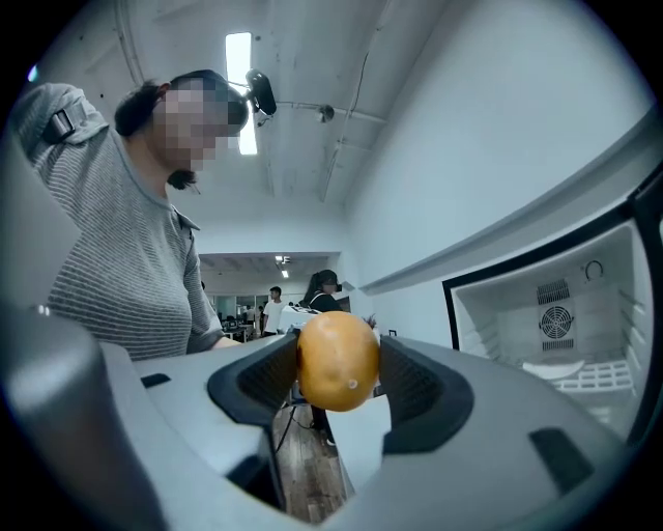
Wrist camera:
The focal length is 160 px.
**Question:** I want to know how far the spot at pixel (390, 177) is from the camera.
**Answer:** ~151 centimeters

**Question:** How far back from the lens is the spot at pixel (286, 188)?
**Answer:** ~259 centimeters

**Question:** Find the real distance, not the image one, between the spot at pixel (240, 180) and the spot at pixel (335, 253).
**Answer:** ~208 centimeters

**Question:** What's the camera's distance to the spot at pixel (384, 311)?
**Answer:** ~188 centimeters

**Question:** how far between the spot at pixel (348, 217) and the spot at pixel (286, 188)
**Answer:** ~123 centimeters

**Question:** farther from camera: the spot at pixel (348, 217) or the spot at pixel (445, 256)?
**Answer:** The spot at pixel (348, 217)

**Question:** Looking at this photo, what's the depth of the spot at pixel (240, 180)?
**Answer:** ~230 centimeters

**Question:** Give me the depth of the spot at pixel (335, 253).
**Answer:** ~267 centimeters

